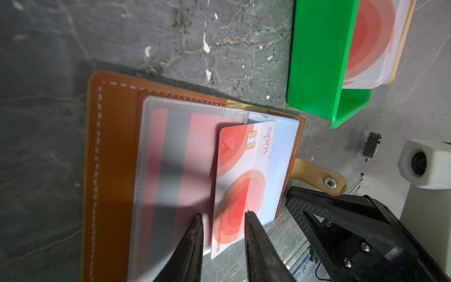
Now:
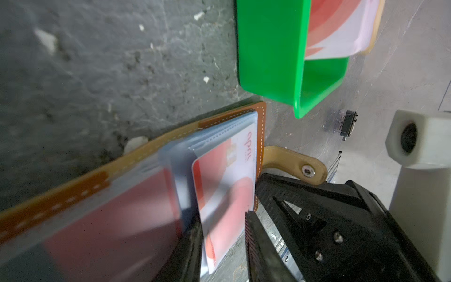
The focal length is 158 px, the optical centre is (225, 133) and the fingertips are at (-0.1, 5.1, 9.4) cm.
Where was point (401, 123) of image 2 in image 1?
[411, 151]
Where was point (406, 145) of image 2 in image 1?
[417, 169]
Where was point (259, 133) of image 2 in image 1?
[295, 143]
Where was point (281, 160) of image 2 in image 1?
[307, 172]
